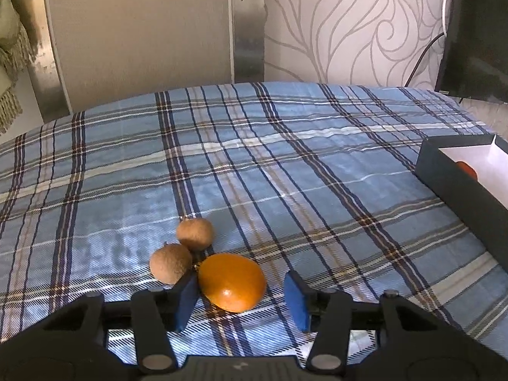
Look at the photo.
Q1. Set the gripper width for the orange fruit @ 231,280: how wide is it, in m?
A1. 0.04 m

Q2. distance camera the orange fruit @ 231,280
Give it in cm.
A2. 15 cm

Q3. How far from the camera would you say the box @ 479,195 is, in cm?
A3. 17 cm

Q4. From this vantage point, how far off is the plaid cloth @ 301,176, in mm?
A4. 250 mm

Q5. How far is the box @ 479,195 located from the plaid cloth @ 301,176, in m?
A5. 0.16 m

